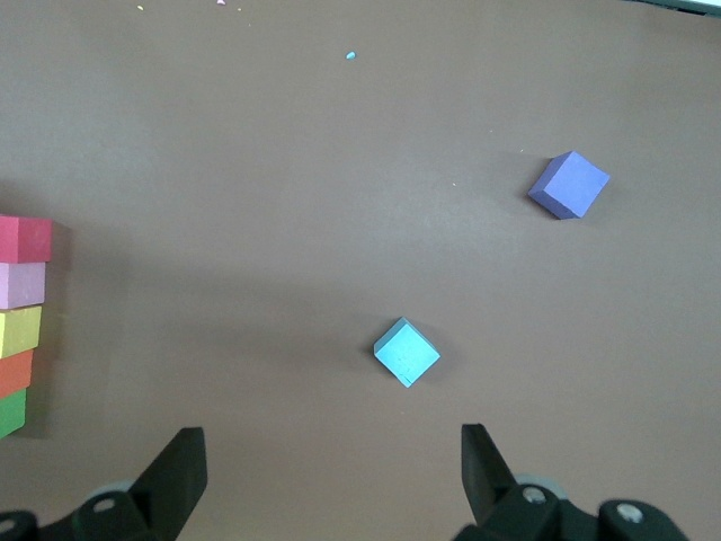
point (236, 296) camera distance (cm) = 61
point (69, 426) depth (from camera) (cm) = 63
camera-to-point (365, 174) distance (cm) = 60
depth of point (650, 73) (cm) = 58
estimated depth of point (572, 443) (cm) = 62
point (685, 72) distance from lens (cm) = 58
